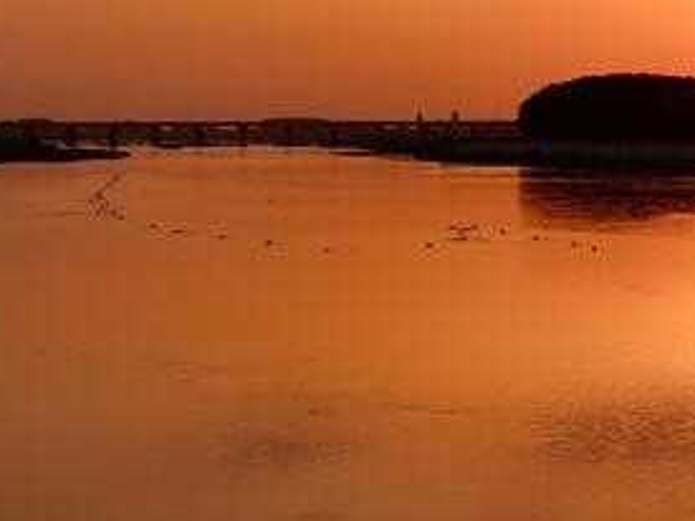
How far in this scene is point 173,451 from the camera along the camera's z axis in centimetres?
2156

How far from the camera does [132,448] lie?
71.4ft

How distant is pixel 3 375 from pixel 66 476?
7.51m

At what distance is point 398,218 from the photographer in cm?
6999

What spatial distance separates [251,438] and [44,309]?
14.7 meters

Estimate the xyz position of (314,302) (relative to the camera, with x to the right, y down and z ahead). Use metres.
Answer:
(-0.60, 0.76, 37.94)

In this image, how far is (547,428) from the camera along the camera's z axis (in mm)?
22883

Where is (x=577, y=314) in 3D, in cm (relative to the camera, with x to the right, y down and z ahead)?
(393, 93, 3528)

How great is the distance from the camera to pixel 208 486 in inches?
770

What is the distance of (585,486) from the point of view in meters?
19.4

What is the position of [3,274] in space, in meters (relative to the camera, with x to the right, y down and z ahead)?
(-7.30, 0.30, 44.50)

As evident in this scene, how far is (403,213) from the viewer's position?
73799 millimetres

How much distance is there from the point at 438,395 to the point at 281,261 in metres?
23.1

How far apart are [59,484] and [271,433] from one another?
11.3 ft

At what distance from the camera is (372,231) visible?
204 feet

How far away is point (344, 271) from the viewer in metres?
45.3

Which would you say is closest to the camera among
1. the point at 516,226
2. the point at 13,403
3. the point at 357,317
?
the point at 13,403

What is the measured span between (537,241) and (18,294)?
20.0m

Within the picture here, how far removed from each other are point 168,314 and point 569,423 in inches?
543

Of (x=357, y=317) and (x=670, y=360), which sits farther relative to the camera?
(x=357, y=317)

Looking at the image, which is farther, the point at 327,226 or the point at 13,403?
the point at 327,226

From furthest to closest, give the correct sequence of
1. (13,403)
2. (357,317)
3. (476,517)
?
(357,317) → (13,403) → (476,517)

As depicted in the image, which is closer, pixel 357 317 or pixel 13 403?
pixel 13 403
